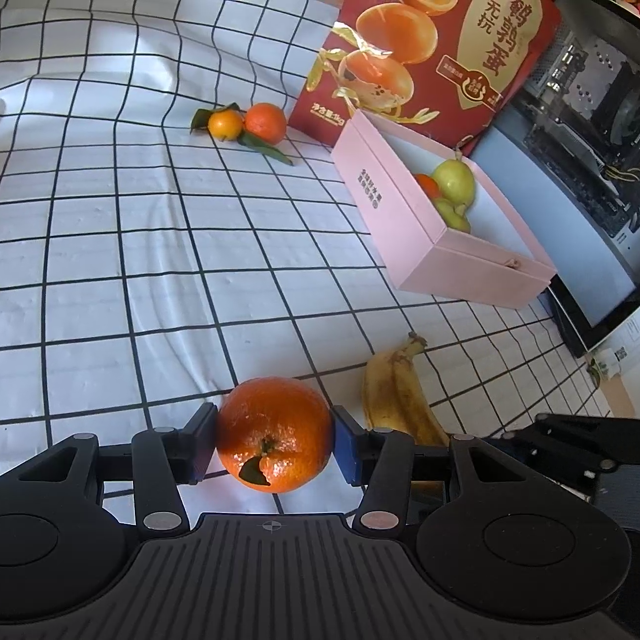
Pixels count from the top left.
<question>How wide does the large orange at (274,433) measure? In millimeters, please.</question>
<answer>roughly 42 millimeters</answer>
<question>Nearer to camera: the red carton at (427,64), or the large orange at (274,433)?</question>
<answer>It looks like the large orange is nearer.</answer>
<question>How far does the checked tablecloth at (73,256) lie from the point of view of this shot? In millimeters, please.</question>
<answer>Maybe 193 millimeters.</answer>
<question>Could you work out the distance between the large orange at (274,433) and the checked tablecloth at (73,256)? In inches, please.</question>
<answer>Close to 6.2 inches.</answer>
